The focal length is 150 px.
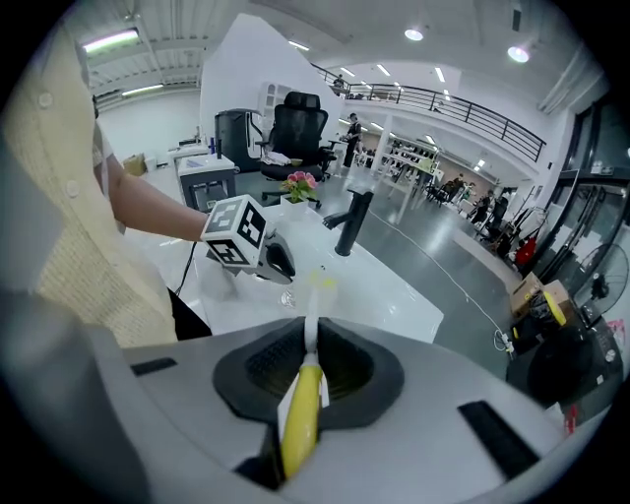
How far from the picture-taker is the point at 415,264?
135.6 cm

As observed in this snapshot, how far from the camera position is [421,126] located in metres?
3.542

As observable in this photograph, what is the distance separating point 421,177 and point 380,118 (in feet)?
11.636

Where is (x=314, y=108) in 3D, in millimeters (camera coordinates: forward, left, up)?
(1157, -1, 1379)

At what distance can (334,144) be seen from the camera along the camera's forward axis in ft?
7.629

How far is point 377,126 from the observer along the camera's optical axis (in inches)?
170.82

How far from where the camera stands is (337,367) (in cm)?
7.8

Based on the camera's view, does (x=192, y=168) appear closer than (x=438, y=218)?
Yes

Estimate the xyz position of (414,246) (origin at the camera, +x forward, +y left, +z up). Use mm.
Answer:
(1592, -1213, 7)

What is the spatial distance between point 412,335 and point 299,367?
0.908ft

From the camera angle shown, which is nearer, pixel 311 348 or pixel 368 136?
pixel 311 348

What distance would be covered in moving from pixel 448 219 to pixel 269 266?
13.480 ft

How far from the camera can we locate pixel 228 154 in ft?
6.791

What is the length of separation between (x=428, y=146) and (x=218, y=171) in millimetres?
6225

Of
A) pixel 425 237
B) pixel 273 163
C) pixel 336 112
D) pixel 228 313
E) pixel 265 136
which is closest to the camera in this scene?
pixel 228 313

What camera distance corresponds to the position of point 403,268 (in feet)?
4.232

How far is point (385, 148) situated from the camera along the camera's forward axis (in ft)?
15.284
